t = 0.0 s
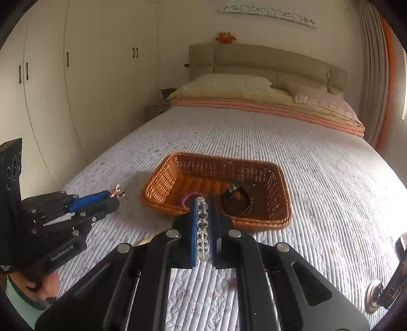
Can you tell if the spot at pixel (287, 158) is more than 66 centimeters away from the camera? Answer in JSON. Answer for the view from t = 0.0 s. {"answer": false}
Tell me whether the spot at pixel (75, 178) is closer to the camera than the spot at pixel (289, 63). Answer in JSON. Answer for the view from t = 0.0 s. {"answer": true}
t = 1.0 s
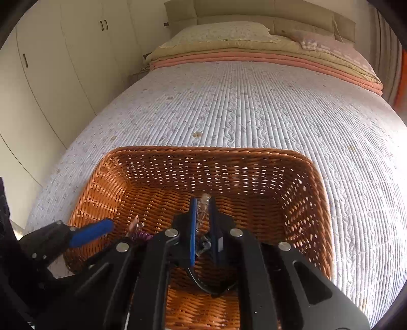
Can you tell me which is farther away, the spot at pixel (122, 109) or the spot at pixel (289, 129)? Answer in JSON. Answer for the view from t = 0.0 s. {"answer": "spot at pixel (122, 109)"}
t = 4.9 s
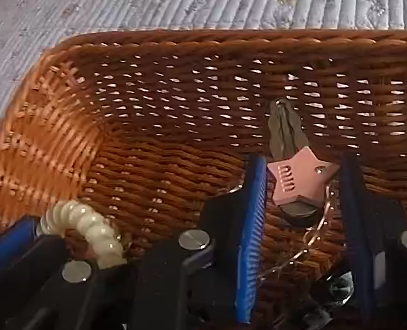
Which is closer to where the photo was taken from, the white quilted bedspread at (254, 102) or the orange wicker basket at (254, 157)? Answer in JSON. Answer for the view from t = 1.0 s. {"answer": "orange wicker basket"}
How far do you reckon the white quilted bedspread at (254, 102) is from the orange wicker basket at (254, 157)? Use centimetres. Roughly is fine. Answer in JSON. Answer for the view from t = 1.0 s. {"answer_cm": 27}
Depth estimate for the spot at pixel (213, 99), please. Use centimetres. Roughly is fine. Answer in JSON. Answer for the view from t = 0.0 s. {"answer_cm": 111}
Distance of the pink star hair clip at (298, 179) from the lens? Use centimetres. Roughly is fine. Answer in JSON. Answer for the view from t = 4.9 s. {"answer_cm": 12}
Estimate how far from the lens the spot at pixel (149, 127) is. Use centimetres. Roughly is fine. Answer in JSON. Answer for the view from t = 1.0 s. {"answer_cm": 35}
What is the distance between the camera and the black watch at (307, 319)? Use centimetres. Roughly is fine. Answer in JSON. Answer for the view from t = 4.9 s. {"answer_cm": 10}
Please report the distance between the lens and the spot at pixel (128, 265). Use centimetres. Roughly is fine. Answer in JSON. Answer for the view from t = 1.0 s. {"answer_cm": 6}
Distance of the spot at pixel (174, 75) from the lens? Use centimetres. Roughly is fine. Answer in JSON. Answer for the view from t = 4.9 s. {"answer_cm": 18}
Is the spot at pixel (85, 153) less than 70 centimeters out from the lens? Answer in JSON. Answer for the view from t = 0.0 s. {"answer": false}
